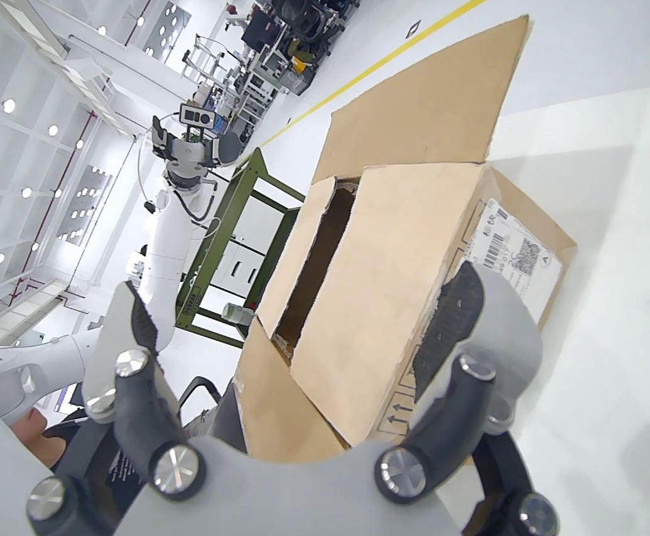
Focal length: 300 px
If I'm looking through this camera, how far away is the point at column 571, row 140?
I'd say 12.8 in.
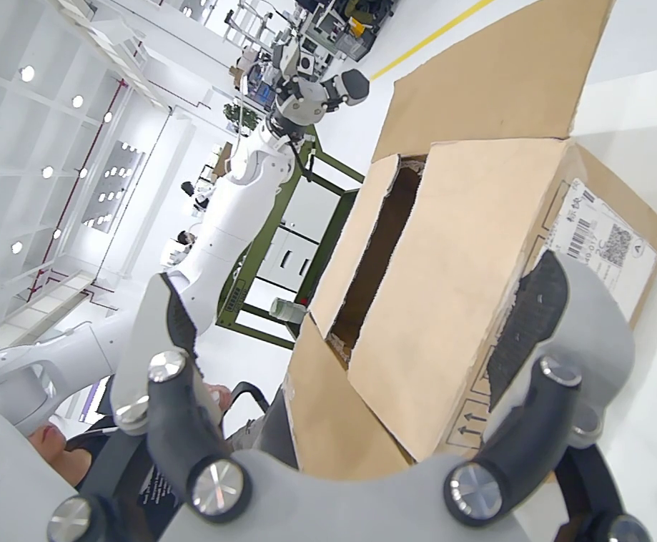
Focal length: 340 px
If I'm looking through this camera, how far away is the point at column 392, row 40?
I'd say 139.9 in.
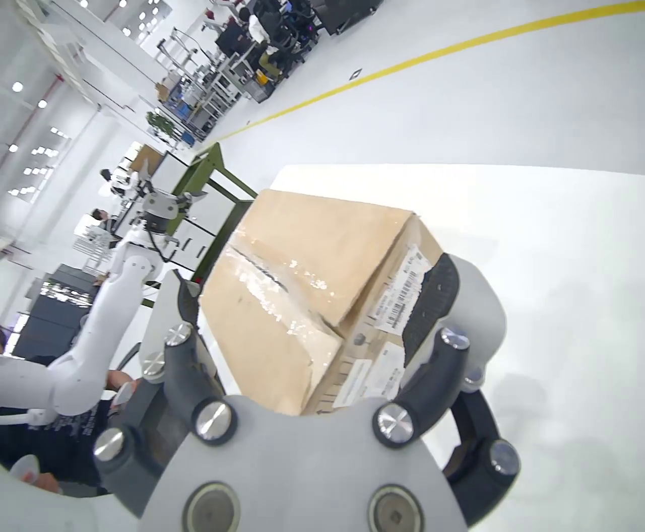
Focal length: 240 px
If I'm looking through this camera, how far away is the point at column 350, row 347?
I'd say 7.9 in.
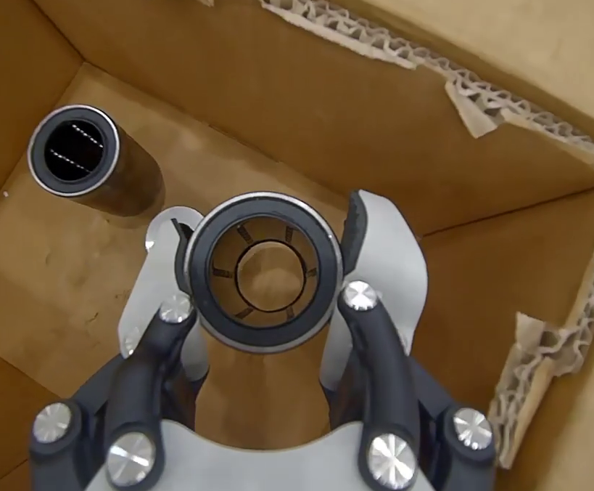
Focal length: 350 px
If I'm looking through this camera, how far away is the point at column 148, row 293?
I'd say 3.7 in.
